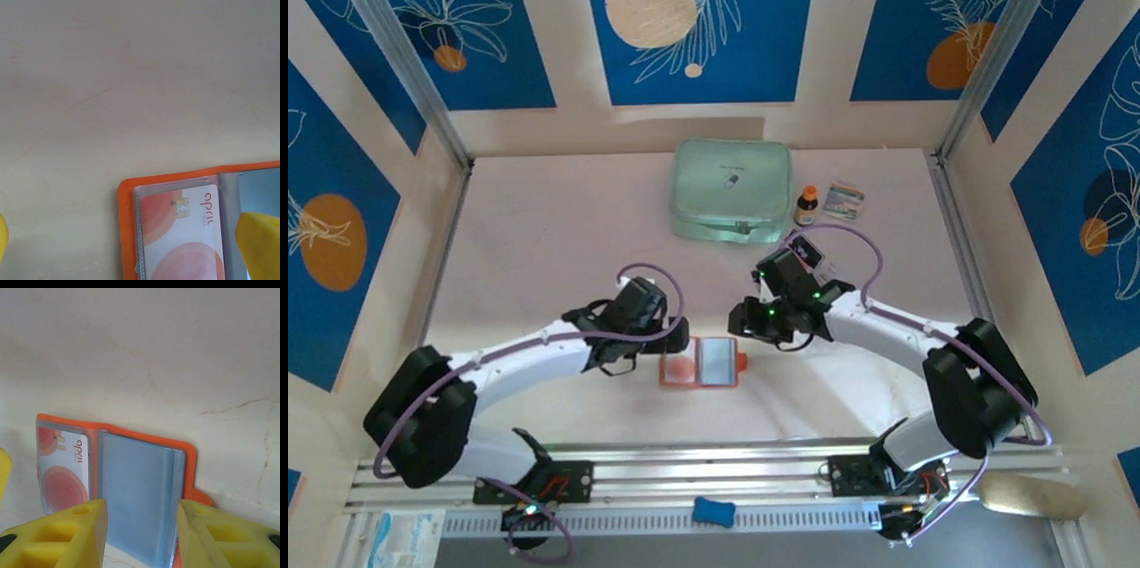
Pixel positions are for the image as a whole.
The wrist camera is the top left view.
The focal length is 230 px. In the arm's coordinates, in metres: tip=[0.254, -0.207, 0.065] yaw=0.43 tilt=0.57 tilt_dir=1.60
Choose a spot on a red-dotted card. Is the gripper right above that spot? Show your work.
Red-dotted card: pixel (178, 233)
Where the gripper would land: (100, 202)
Gap right in the image ≈ 0.044 m
Gap up in the image ≈ -0.018 m
Image right, in the arm's axes = (cos(yaw), sin(yaw)) = (cos(0.43), sin(0.43)) = (0.909, 0.417)
Image up, in the arm's axes = (-sin(yaw), cos(yaw)) = (-0.417, 0.909)
Move = gap right · image right + gap up · image up = 0.044 · (0.909, 0.417) + (-0.018) · (-0.417, 0.909) = (0.048, 0.002) m
Goal = tip + move = (0.254, -0.207) + (0.048, 0.002) = (0.302, -0.205) m
Distance to move = √(0.048² + 0.002²) = 0.048 m
Lined up (within 0.02 m)? 0.048 ≥ 0.02, so no
